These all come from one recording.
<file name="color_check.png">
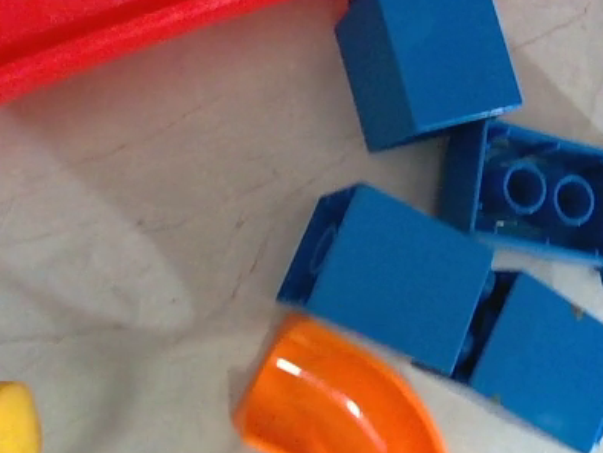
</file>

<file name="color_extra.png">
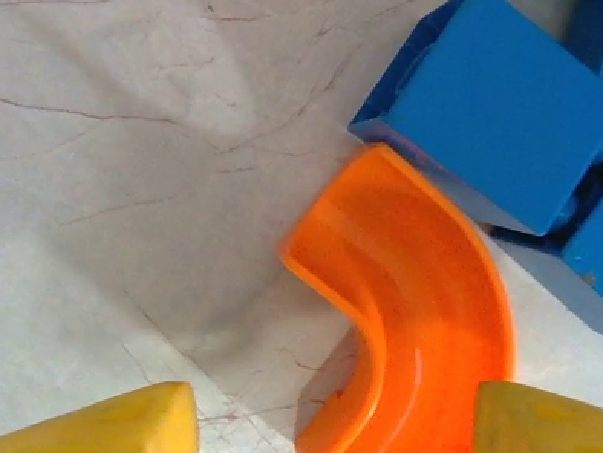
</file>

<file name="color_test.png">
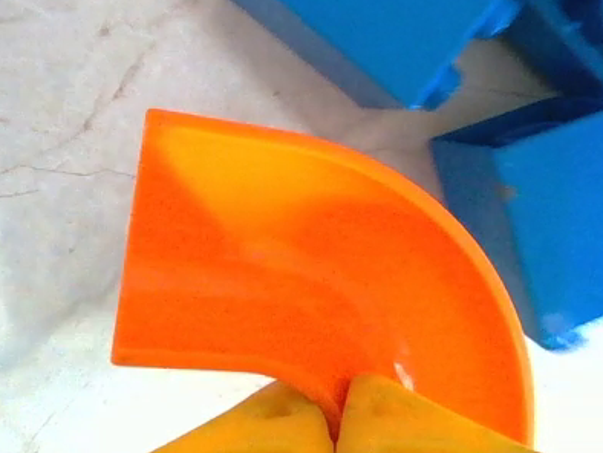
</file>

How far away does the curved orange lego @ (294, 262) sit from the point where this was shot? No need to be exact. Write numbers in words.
three inches
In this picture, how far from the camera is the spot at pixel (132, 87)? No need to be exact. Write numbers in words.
five inches
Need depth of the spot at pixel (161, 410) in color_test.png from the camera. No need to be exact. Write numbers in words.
five inches
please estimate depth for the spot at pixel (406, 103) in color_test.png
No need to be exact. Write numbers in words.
four inches
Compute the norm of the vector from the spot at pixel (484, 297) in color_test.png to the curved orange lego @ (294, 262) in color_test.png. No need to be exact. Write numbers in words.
one inch
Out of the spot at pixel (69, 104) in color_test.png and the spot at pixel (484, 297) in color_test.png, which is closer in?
the spot at pixel (484, 297) in color_test.png
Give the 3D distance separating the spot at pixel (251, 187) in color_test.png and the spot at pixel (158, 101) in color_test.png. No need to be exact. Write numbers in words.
two inches
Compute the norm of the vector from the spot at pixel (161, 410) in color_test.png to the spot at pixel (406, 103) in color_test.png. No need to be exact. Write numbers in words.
three inches
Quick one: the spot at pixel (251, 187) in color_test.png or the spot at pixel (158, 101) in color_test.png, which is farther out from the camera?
the spot at pixel (158, 101) in color_test.png
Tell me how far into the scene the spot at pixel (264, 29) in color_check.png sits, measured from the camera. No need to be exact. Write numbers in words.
six inches
